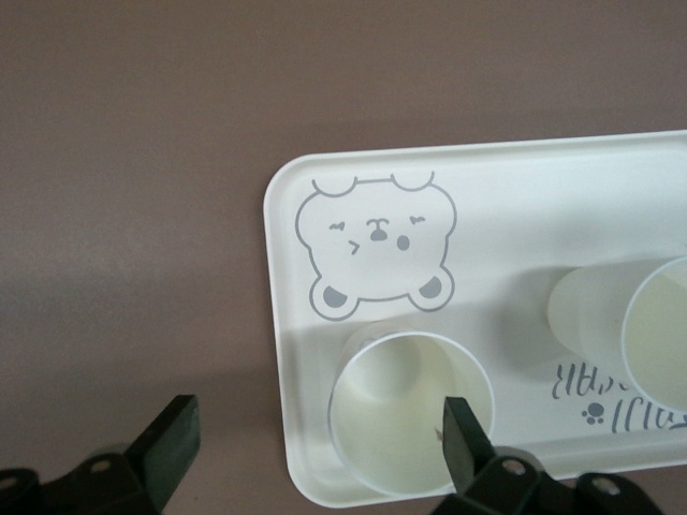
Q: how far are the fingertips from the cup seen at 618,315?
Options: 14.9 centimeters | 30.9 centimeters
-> 14.9 centimeters
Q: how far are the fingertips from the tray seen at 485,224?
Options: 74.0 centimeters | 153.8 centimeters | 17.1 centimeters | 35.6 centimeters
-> 17.1 centimeters
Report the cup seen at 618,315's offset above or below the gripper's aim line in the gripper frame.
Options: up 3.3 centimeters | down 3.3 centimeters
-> up 3.3 centimeters
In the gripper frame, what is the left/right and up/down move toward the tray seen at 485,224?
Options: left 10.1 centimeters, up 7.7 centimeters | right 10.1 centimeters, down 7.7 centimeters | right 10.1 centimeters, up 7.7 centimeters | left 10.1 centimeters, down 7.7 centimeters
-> right 10.1 centimeters, up 7.7 centimeters
